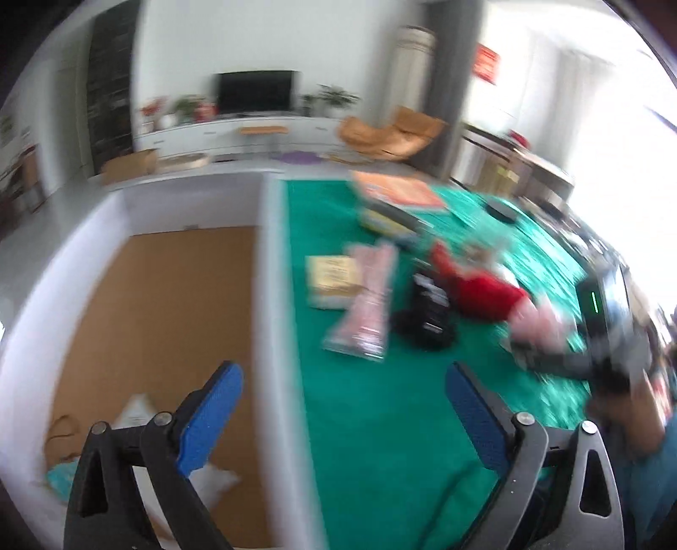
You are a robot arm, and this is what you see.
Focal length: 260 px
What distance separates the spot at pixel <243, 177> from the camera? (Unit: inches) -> 14 inches
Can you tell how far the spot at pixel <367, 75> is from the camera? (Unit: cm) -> 218 centimeters
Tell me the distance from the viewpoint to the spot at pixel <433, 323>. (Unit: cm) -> 27 centimeters
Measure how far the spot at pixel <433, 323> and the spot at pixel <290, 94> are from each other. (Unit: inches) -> 115 inches
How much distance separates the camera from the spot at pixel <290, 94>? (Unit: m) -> 2.16 meters
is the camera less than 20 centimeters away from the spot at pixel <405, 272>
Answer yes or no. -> No
